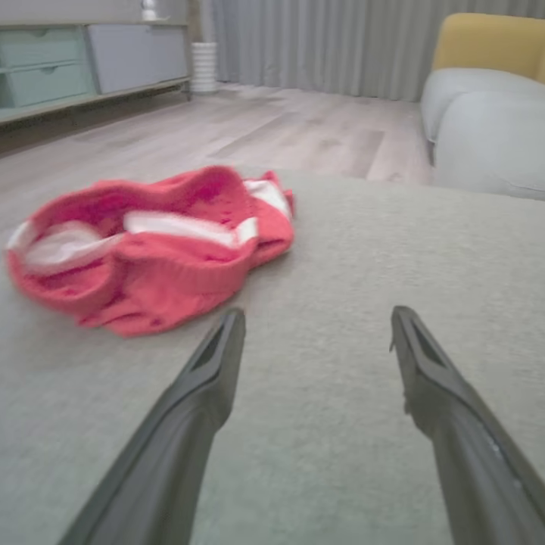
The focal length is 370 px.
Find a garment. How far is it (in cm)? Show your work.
Pixel: (132, 254)
Edge pixels: (9, 273), (293, 235)
Size in the image = √((293 - 9)² + (273 - 235)²) = 287 px
Real size ≈ 15.9 cm
Distance = focal length × real size / size in the image = 370 × 15.9 / 287 = 20.5 cm
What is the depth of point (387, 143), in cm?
199.8
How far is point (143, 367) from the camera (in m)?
0.185
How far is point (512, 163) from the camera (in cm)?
62.2
